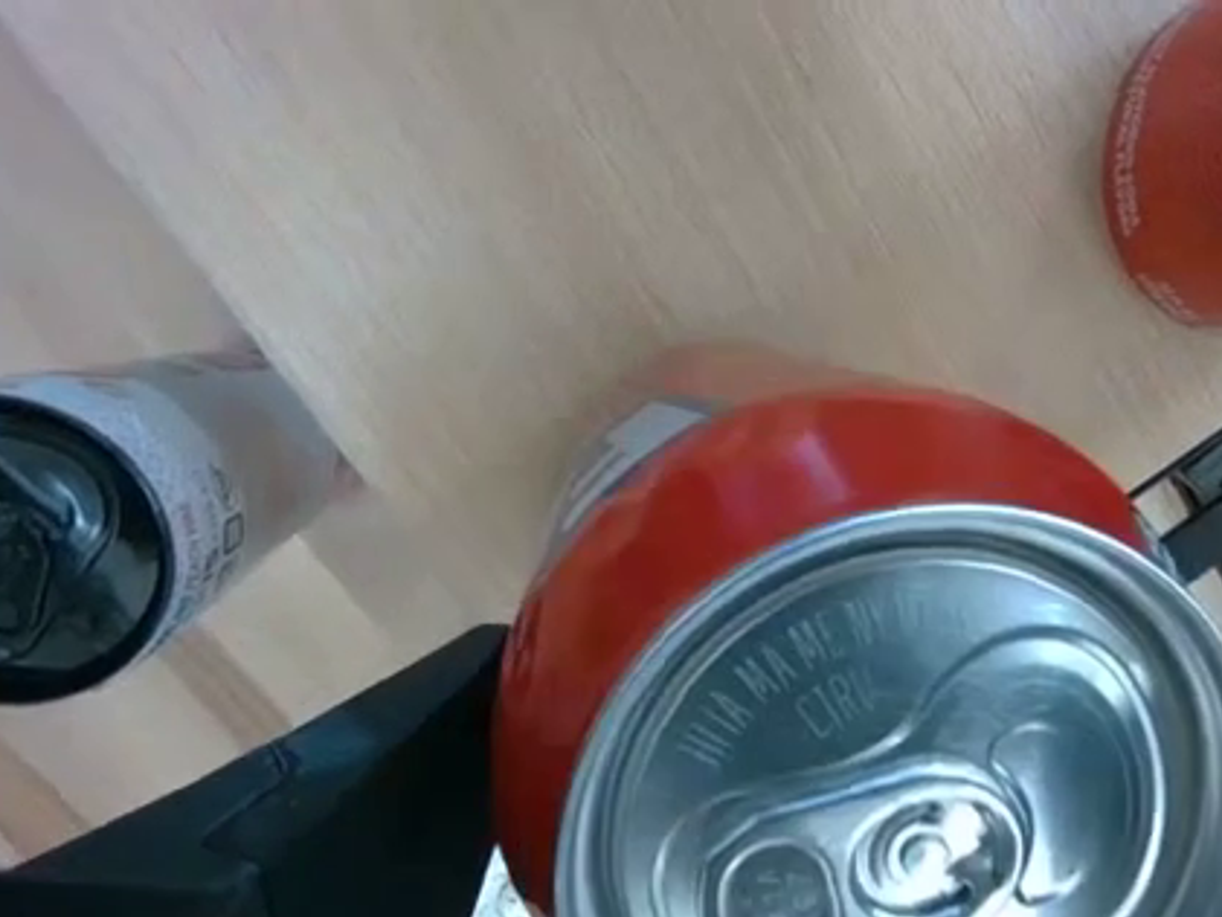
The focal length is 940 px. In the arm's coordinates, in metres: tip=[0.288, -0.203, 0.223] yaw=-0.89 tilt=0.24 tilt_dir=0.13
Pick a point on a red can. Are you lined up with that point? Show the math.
Red can: pixel (918, 784)
Where the gripper would land: (842, 673)
Gap right in the image: about -0.002 m
Gap up in the image: about 0.002 m
Image right, in the arm's axes = (cos(yaw), sin(yaw)) = (cos(-0.89), sin(-0.89)) = (0.629, -0.777)
Image up, in the arm's axes = (-sin(yaw), cos(yaw)) = (0.777, 0.629)
Move = gap right * image right + gap up * image up = -0.002 * (0.629, -0.777) + 0.002 * (0.777, 0.629) = (0.000, 0.003) m
New position = tip + move = (0.288, -0.203) + (0.000, 0.003) = (0.288, -0.200) m
Length of the move = sqrt(0.000^2 + 0.003^2) = 0.003 m
Lined up (within 0.02 m)? 0.003 < 0.02, so yes
